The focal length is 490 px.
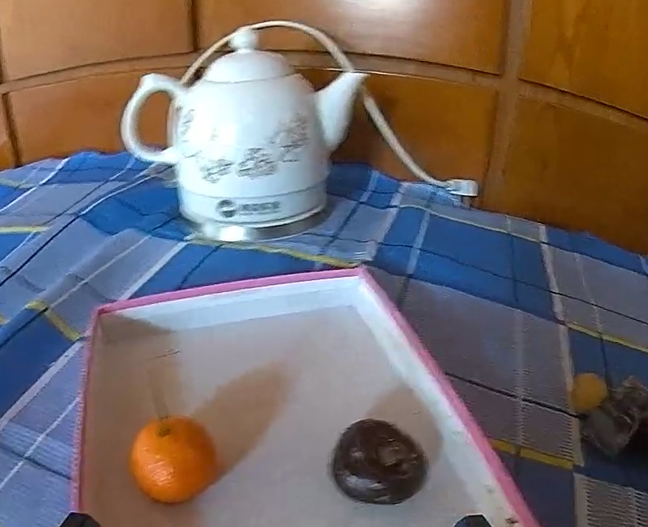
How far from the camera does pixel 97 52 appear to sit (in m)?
0.623

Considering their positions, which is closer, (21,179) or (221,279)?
(221,279)

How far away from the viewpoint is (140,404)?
260 mm

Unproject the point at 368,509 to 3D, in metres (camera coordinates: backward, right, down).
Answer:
(-0.207, 0.023, 0.114)

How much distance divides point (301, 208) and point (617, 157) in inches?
15.48

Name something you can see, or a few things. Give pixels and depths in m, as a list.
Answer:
- dark fruit (380, 463): 0.205 m

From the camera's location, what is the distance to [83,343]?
1.041ft

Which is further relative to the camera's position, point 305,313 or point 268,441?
point 305,313

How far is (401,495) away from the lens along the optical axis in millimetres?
200

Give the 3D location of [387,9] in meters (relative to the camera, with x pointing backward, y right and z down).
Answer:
(-0.517, 0.079, -0.303)

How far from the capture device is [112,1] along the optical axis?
1.898 feet

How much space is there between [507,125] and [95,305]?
487mm

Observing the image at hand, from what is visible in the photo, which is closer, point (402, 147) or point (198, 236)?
point (198, 236)

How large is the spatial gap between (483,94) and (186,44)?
376 mm

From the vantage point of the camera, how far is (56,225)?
1.462 ft

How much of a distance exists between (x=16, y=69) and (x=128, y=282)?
0.562 metres

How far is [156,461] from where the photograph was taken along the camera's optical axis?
0.192 meters

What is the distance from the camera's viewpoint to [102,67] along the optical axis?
0.637 metres
